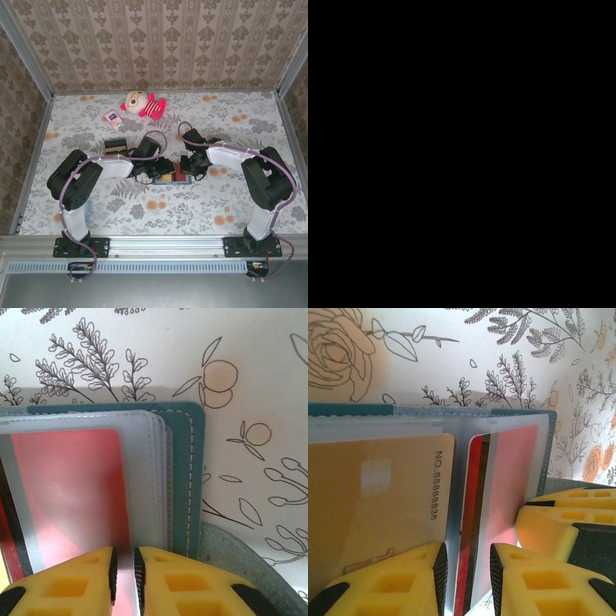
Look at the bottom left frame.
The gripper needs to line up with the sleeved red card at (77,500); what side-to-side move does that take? 0.7 in to the left
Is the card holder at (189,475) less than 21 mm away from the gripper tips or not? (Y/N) N
